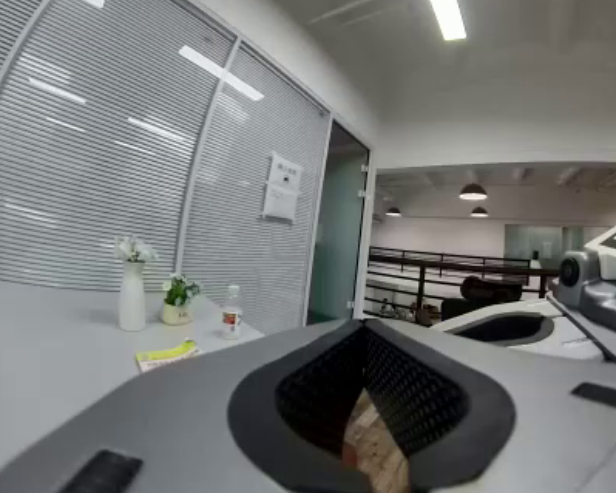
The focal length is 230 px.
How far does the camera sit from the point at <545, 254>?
3.817 m
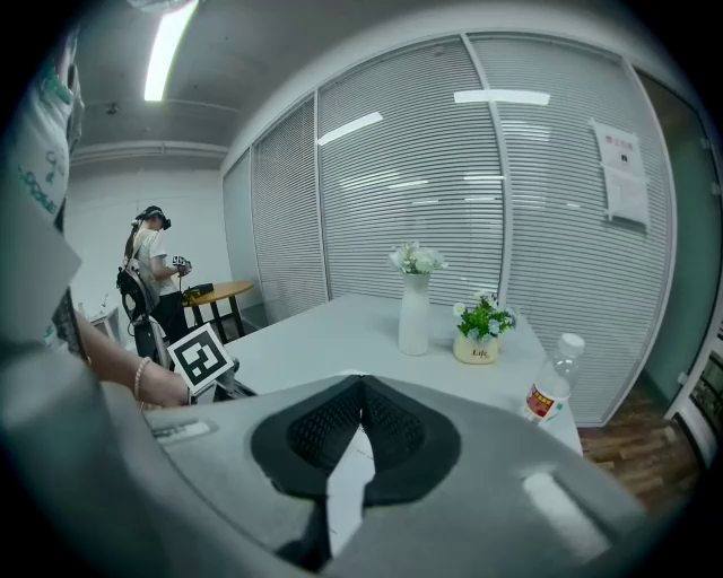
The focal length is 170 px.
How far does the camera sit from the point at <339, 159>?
0.988 m
